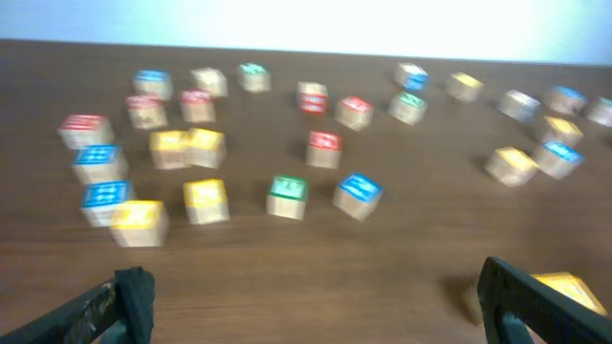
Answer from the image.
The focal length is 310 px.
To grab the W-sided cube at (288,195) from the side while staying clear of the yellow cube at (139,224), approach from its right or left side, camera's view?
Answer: Right.
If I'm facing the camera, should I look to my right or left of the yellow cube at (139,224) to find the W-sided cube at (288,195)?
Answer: Left.
